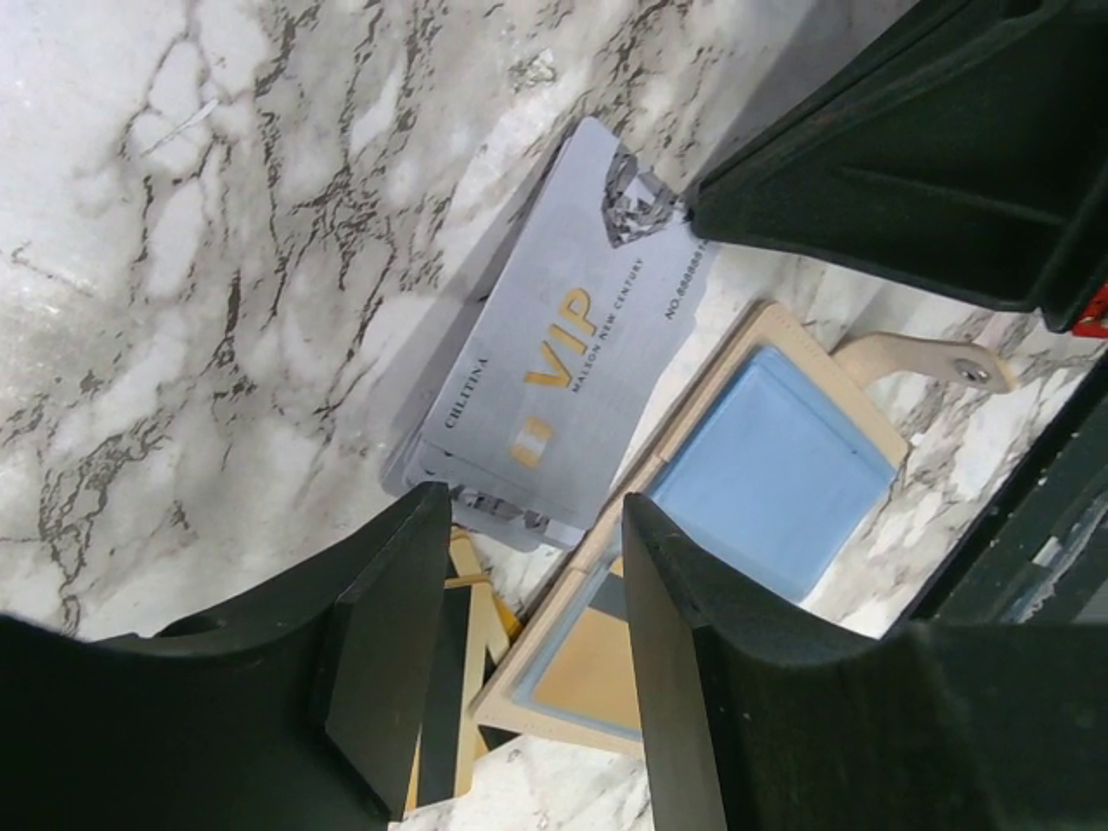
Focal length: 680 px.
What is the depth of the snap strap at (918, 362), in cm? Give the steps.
Actual size ≈ 5.2 cm
Endpoints: (833, 359), (1009, 366)
Size in pixels = √((1009 - 833)² + (366 - 359)²) = 176 px
Distance from the camera = focal length · actual size / size in pixels = 680 · 5.2 / 176 = 20.1 cm
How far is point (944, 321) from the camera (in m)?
0.24
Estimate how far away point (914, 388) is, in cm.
25.1
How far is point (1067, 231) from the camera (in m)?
0.14
